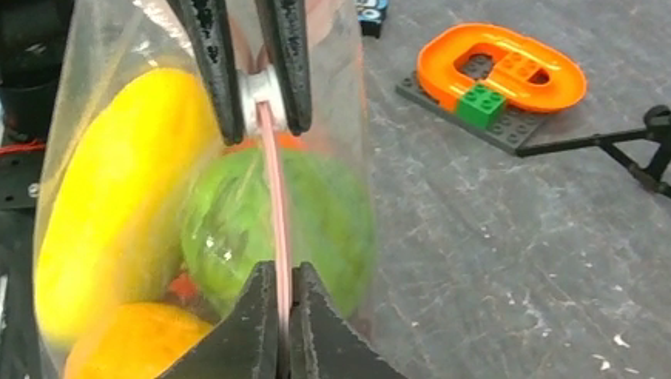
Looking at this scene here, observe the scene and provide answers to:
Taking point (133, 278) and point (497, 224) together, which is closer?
point (133, 278)

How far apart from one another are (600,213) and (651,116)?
0.09 metres

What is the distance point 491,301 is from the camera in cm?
48.2

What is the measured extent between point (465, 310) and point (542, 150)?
18.1 centimetres

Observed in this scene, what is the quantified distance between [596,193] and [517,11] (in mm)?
272

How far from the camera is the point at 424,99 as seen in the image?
2.044 ft

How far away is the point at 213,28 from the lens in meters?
0.13

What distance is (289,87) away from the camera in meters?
0.14

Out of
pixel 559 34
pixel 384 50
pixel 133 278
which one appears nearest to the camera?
pixel 133 278

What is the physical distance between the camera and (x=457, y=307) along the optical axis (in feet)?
1.56

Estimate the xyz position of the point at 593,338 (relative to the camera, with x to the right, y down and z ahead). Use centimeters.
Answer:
(17.6, 10.3, 46.8)

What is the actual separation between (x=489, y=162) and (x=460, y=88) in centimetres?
7.5

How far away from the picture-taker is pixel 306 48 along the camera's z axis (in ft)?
0.46

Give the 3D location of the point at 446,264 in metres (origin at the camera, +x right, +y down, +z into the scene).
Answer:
(0.082, 0.056, 0.502)

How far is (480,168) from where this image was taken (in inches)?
22.67

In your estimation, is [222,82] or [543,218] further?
[543,218]

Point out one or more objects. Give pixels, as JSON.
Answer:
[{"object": "zip-top bag", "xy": [105, 30]}]

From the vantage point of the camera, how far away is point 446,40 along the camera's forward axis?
0.66 meters
